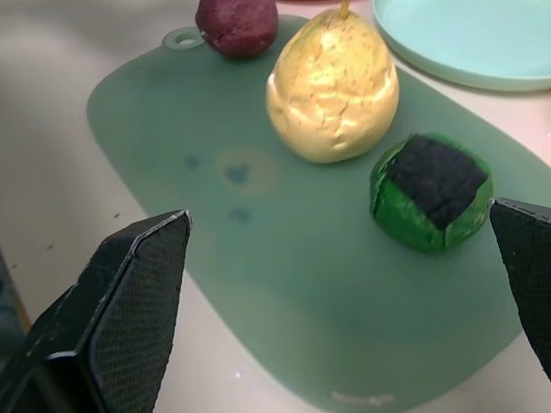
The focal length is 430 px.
<question>Estimate how far from the lens the spot at 13,167 is. In inches, please.</question>
<answer>10.9 in</answer>
<question>Estimate how far from the lens the spot at 92,25 is. In inches, please.</question>
<answer>14.9 in</answer>
<question>Estimate how far from the lens the spot at 546,11 is. In inches, please.</question>
<answer>13.2 in</answer>
<question>Estimate how far from the lens the spot at 388,67 is. In inches, please.</question>
<answer>8.5 in</answer>
